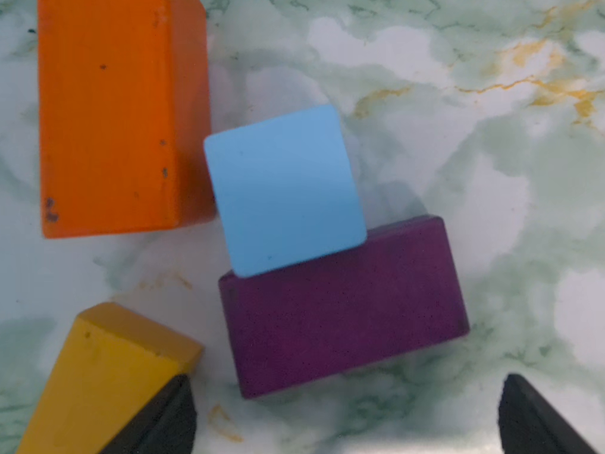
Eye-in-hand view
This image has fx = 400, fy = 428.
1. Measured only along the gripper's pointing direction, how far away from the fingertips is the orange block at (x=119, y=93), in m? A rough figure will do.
0.02
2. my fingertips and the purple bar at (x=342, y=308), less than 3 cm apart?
yes
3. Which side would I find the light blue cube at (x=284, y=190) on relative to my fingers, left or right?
left
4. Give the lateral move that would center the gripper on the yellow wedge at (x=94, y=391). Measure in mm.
60 to the left
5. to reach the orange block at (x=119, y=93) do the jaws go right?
no
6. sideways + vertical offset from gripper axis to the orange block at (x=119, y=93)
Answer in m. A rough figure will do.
0.05 to the left; 0.06 up
